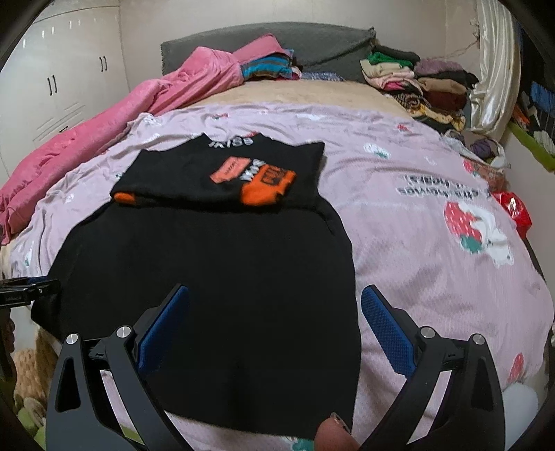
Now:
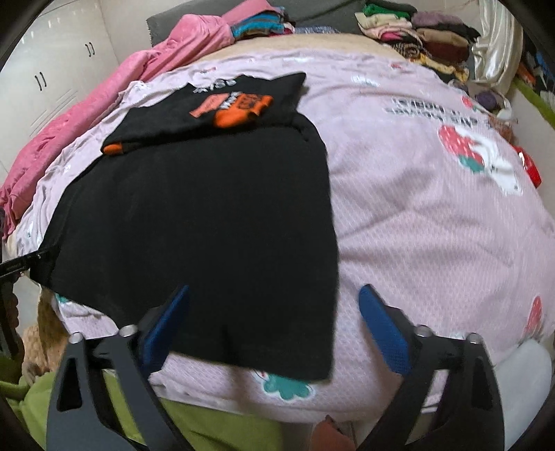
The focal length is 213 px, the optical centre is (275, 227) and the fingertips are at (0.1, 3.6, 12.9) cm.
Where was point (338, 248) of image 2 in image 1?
[361, 344]
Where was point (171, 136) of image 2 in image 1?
[192, 203]
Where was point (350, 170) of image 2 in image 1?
[371, 269]
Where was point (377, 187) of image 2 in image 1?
[395, 289]
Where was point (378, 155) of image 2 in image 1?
[397, 255]
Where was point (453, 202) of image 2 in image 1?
[454, 292]
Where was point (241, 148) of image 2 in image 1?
[270, 236]
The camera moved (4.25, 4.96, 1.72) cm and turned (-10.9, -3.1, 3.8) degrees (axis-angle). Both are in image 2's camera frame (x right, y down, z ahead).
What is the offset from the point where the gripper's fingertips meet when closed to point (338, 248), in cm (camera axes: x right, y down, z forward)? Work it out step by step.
Match in image 1: (361, 344)
Lens distortion: too large to triangulate
Estimated depth ~ 13.9 cm
Right of the camera = (x - centre x) * depth / focal length = (338 - 275) * 13.9 / 213 = 4.1 cm
Down from the camera = (y - centre y) * depth / focal length = (248 - 227) * 13.9 / 213 = 1.4 cm
Offset = (right, down, depth) - fingertips = (4.1, 1.4, 13.9) - (0.1, 3.6, 12.9) = (4.0, -2.2, 1.0) cm
Is that point where the fingertips would close? no
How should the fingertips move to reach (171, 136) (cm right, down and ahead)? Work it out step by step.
Match in image 1: (192, 203)
Lens distortion: too large to triangulate
Estimated depth ~ 25.1 cm
Right of the camera ~ -14.5 cm
Down from the camera ~ -12.8 cm
Offset = (right, down, depth) - fingertips = (-14.5, -12.8, 25.1) - (0.1, 3.6, 12.9) = (-14.6, -16.4, 12.2) cm
Is that point where the fingertips would close? no
